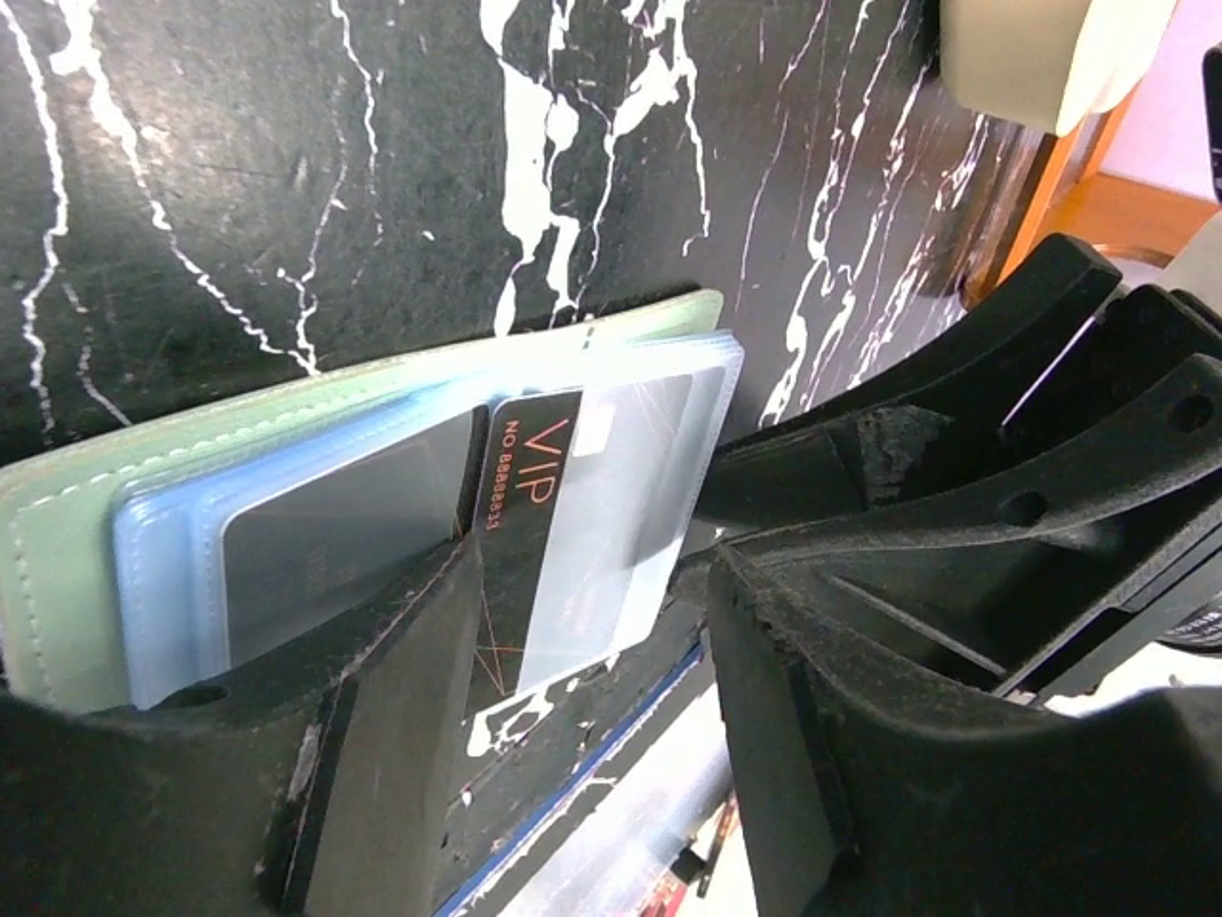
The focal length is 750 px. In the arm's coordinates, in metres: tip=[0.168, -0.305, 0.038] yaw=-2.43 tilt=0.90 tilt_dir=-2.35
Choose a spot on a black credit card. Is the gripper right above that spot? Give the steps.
Black credit card: at (520, 501)
Spot straight below the gripper: (530, 520)
Error right in the picture ≈ -0.001 m
Error up in the picture ≈ 0.006 m
Picture right, in the arm's axes = (cos(yaw), sin(yaw)) = (cos(-2.43), sin(-2.43)) = (-0.757, -0.653)
Picture up, in the arm's axes = (-sin(yaw), cos(yaw)) = (0.653, -0.757)
Move = error right × picture right + error up × picture up = -0.001 × (-0.757, -0.653) + 0.006 × (0.653, -0.757) = (0.005, -0.004) m
New position = tip + move = (0.168, -0.305) + (0.005, -0.004) = (0.173, -0.309) m
Distance to move = √(0.005² + (-0.004)²) = 0.006 m
Lined up (within 0.02 m)? 0.006 < 0.02, so yes
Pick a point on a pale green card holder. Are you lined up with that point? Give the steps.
Pale green card holder: at (96, 501)
Spot straight below the gripper: (530, 520)
Error right in the picture ≈ -0.061 m
Error up in the picture ≈ 0.056 m
Picture right, in the arm's axes = (cos(yaw), sin(yaw)) = (cos(-2.43), sin(-2.43)) = (-0.757, -0.653)
Picture up, in the arm's axes = (-sin(yaw), cos(yaw)) = (0.653, -0.757)
Move = error right × picture right + error up × picture up = -0.061 × (-0.757, -0.653) + 0.056 × (0.653, -0.757) = (0.083, -0.003) m
New position = tip + move = (0.168, -0.305) + (0.083, -0.003) = (0.251, -0.308) m
Distance to move = √(0.083² + (-0.003)²) = 0.083 m
Lined up (within 0.02 m)? 0.083 ≥ 0.02, so no
